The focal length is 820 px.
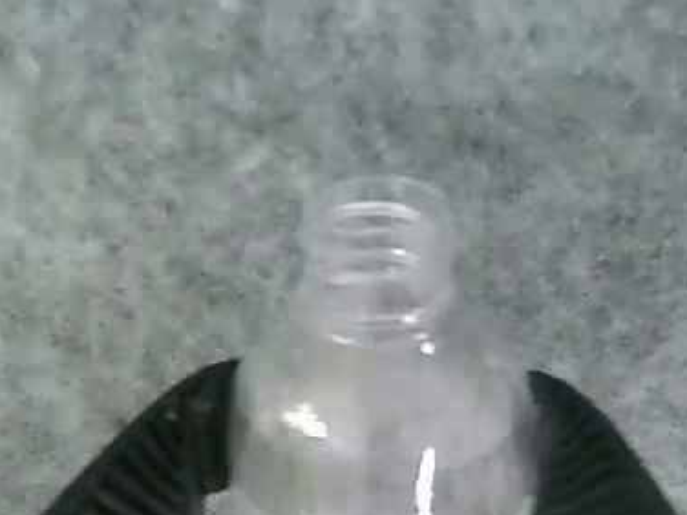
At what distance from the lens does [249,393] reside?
0.12 metres

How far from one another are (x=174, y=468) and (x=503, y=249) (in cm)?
5.7

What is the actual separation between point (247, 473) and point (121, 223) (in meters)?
0.04

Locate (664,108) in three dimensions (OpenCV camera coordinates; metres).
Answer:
(0.045, -0.021, 0.113)

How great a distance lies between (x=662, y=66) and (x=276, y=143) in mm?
55

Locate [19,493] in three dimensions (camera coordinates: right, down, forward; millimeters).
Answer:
(-59, 44, 156)

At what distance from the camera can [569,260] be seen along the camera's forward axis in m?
0.12

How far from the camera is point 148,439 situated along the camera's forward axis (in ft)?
0.36

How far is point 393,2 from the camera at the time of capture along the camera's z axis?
0.11m

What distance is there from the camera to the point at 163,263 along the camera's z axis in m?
0.13

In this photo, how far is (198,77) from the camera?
0.12 metres

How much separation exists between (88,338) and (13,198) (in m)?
0.03

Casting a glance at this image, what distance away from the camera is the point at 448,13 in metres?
0.11

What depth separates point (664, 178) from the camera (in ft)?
0.38

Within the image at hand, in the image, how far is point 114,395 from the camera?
14.4cm

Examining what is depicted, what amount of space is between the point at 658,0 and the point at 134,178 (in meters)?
0.08

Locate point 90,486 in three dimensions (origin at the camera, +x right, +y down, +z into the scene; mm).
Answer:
(-30, 28, 101)

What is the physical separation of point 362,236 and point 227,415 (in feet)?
0.11
